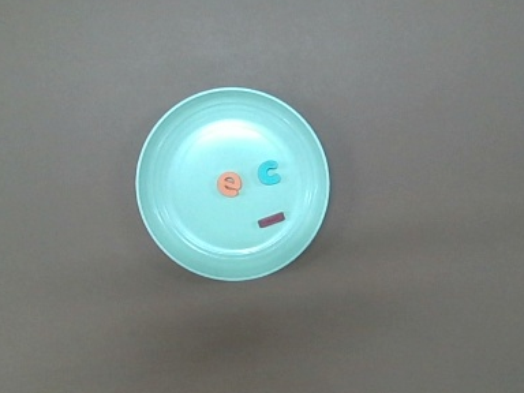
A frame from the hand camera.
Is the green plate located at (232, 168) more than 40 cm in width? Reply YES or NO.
NO

